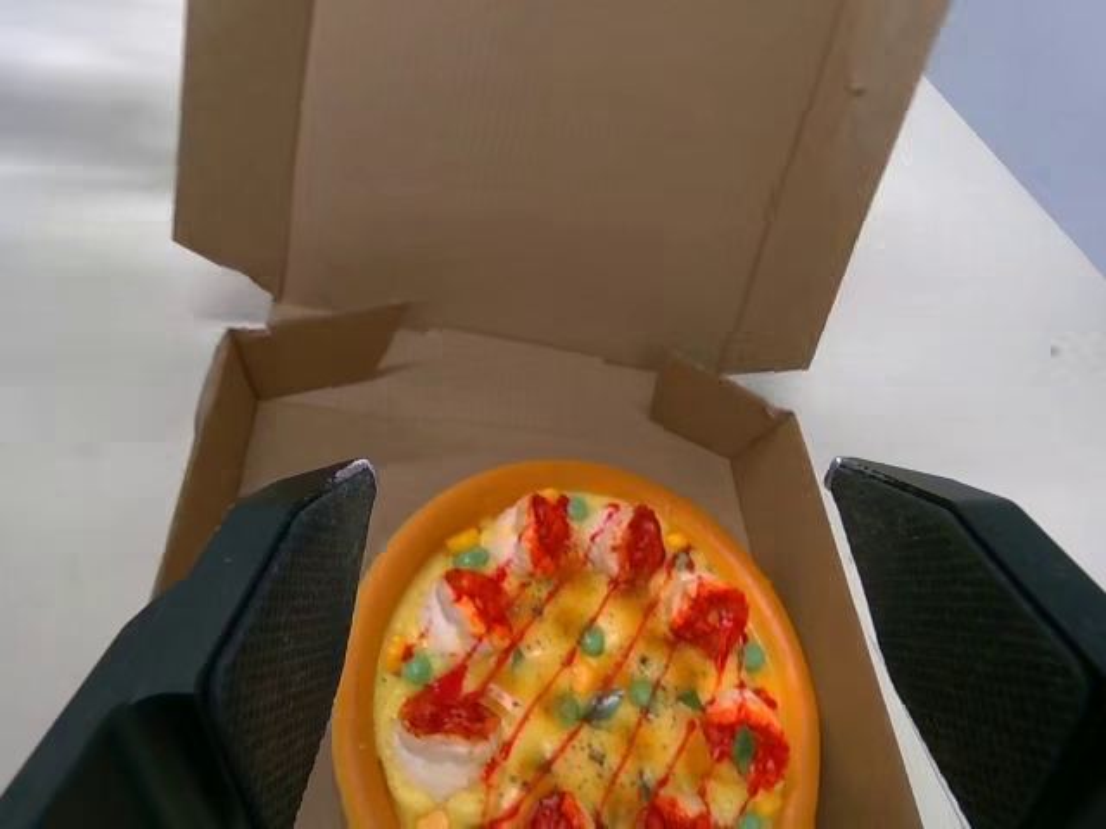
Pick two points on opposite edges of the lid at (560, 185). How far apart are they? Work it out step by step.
True size ≈ 27.5 cm
Edges: (178, 185), (875, 185)
Apparent size = 875 - 178 = 697 px
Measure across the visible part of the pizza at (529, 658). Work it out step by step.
True size ≈ 14.8 cm
Edges: (379, 658), (800, 658)
Apparent size = 800 - 379 = 421 px
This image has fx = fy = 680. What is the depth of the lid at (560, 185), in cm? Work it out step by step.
Distance from the camera = focal length · true size / apparent size = 680 · 27.5 / 697 = 26.8 cm
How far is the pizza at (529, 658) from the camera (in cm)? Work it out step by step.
Distance from the camera = focal length · true size / apparent size = 680 · 14.8 / 421 = 23.9 cm
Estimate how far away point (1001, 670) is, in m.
0.07
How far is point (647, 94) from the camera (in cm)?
25.5
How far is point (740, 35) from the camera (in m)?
0.25
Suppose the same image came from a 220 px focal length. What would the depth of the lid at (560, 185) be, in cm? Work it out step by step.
Distance from the camera = focal length · true size / apparent size = 220 · 27.5 / 697 = 8.7 cm
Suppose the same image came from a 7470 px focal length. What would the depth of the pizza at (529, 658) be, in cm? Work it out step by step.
Distance from the camera = focal length · true size / apparent size = 7470 · 14.8 / 421 = 262.6 cm
